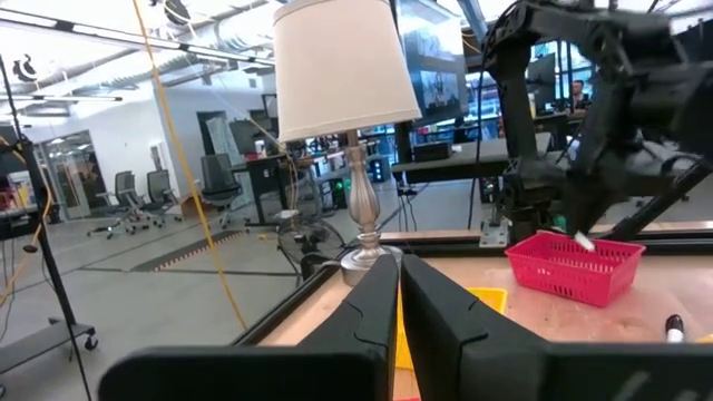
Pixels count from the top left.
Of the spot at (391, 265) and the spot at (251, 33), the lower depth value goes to the spot at (391, 265).
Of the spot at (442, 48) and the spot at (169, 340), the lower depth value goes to the spot at (442, 48).
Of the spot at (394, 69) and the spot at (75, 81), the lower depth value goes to the spot at (394, 69).
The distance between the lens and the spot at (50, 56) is 4.42 m.
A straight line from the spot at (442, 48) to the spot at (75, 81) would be 5.46 m long.
